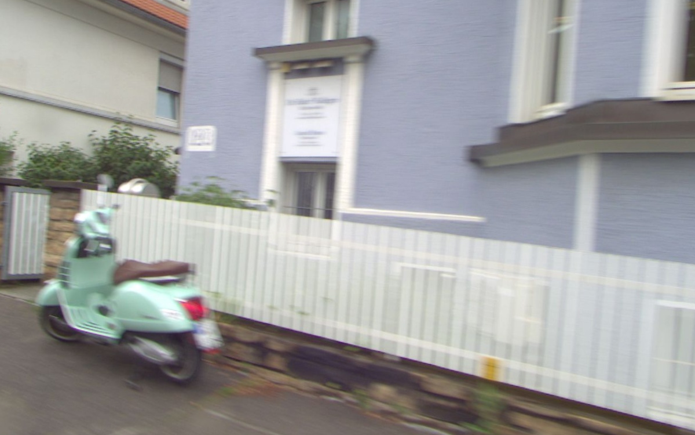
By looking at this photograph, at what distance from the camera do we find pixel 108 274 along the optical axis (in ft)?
15.6

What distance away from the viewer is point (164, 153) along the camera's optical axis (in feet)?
42.1

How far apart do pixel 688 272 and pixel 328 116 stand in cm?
422

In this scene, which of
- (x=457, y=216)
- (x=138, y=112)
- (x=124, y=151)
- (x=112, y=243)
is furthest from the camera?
(x=138, y=112)

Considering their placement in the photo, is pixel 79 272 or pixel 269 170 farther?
pixel 269 170

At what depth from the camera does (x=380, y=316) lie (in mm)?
4272

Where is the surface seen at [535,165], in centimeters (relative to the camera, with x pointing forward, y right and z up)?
(495, 159, 42)

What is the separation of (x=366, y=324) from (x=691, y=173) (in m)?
2.53

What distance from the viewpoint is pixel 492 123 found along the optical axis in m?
5.71

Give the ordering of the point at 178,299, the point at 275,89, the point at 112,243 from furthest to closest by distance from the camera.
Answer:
1. the point at 275,89
2. the point at 112,243
3. the point at 178,299

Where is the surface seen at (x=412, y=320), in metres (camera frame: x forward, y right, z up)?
(4.11, 0.46, -0.71)

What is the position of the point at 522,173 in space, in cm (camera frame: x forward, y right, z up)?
(511, 153, 37)

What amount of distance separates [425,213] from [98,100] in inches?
407

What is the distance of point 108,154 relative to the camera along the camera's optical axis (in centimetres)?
1277

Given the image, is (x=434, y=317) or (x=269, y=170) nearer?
(x=434, y=317)

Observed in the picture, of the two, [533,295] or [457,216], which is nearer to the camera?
[533,295]

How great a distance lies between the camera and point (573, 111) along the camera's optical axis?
4.58m

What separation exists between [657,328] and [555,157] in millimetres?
1704

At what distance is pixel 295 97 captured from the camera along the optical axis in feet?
22.6

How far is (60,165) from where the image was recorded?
36.9 feet

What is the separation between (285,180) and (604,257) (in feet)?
14.2

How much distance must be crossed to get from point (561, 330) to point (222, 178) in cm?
498

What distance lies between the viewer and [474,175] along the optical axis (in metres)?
5.78
